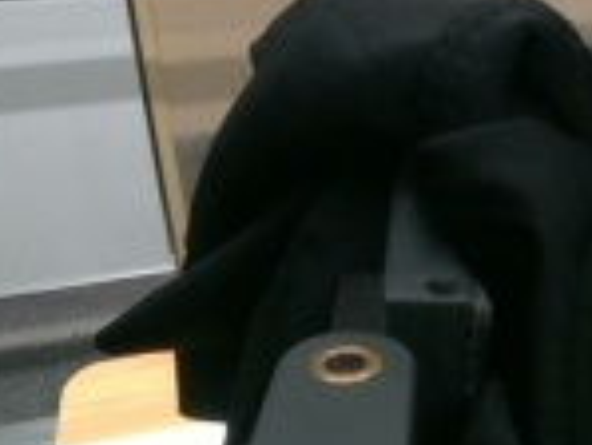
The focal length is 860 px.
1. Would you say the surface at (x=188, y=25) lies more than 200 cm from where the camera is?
No
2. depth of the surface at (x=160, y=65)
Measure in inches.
Its depth is about 56.2 in.
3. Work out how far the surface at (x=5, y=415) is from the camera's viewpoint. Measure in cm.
Its depth is about 142.9 cm.
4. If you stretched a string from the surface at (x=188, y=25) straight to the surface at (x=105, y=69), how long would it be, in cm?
It comes to 14.6 cm.
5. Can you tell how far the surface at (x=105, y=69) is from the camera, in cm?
It's 140.0 cm away.
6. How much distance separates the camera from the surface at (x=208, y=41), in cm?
142.0 cm or so.
